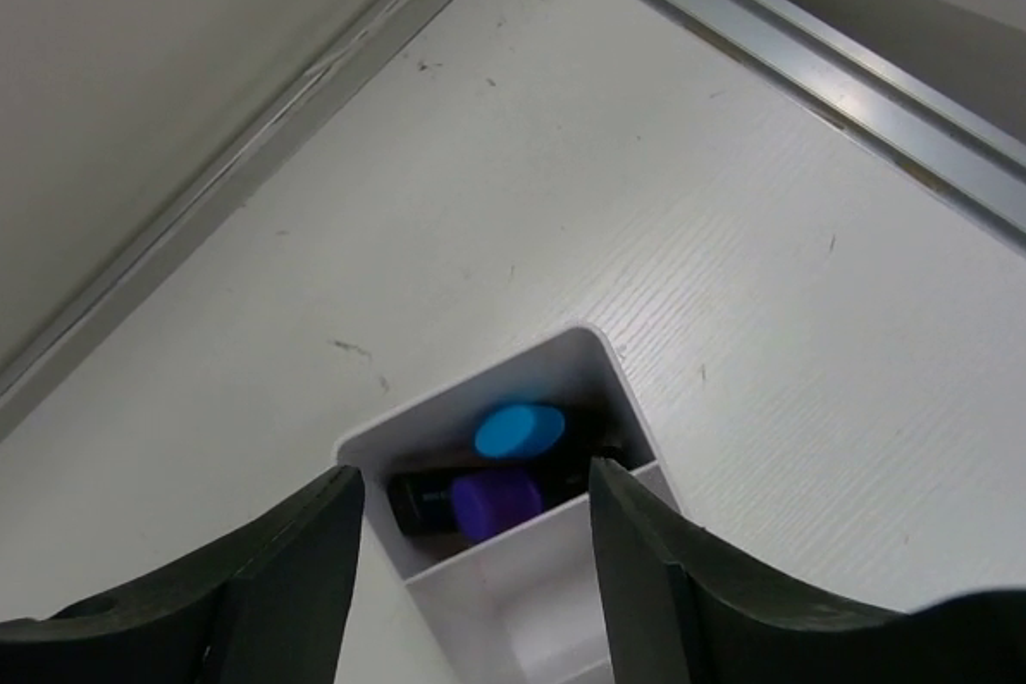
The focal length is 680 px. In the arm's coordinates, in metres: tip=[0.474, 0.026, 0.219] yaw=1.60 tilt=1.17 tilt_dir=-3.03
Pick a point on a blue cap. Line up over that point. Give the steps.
Blue cap: pixel (520, 431)
Spot straight below the gripper: (533, 515)
Error right in the image ≈ -0.004 m
Error up in the image ≈ 0.029 m
Image right, in the arm's axes = (cos(yaw), sin(yaw)) = (cos(1.60), sin(1.60)) = (-0.029, 1.000)
Image up, in the arm's axes = (-sin(yaw), cos(yaw)) = (-1.000, -0.029)
Move = error right * image right + error up * image up = -0.004 * (-0.029, 1.000) + 0.029 * (-1.000, -0.029) = (-0.029, -0.005) m
Goal = tip + move = (0.474, 0.026) + (-0.029, -0.005) = (0.445, 0.021) m
Distance to move = sqrt((-0.029)^2 + (-0.005)^2) = 0.029 m
Lined up before the move (within 0.02 m)? 0.029 >= 0.02, so no
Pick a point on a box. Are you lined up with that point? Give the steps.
Box: pixel (508, 603)
Spot straight below the gripper: (533, 515)
Error right in the image ≈ -0.031 m
Error up in the image ≈ -0.029 m
Image right, in the arm's axes = (cos(yaw), sin(yaw)) = (cos(1.60), sin(1.60)) = (-0.029, 1.000)
Image up, in the arm's axes = (-sin(yaw), cos(yaw)) = (-1.000, -0.029)
Move = error right * image right + error up * image up = -0.031 * (-0.029, 1.000) + (-0.029) * (-1.000, -0.029) = (0.030, -0.030) m
Goal = tip + move = (0.474, 0.026) + (0.030, -0.030) = (0.504, -0.004) m
Distance to move = sqrt(0.030^2 + (-0.030)^2) = 0.042 m
Lined up (within 0.02 m)? 0.042 >= 0.02, so no
